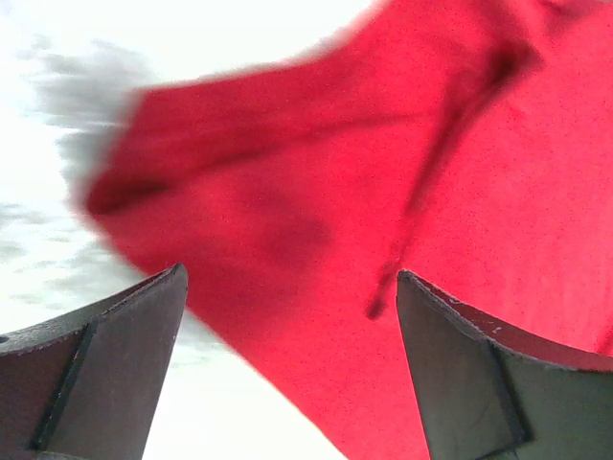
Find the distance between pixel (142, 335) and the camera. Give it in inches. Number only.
4.3

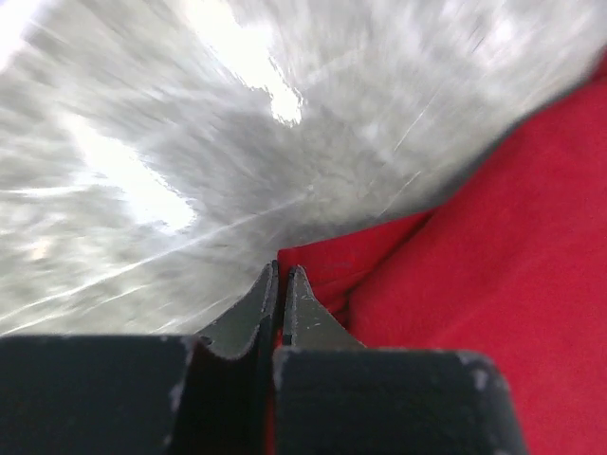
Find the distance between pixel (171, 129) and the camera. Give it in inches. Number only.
6.6

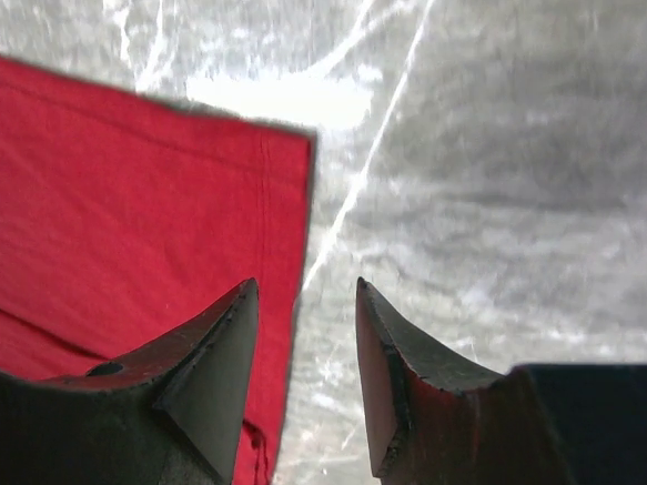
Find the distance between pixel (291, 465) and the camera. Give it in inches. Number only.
14.5

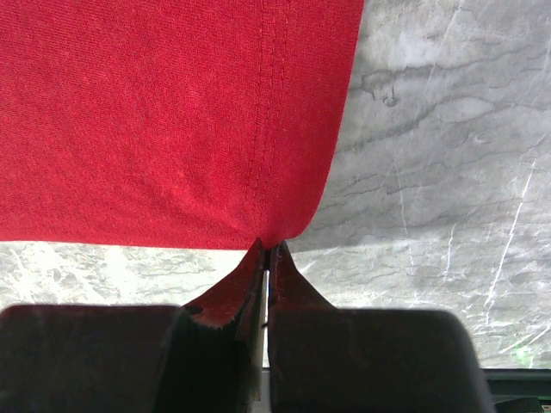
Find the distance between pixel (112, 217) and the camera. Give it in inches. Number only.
5.5

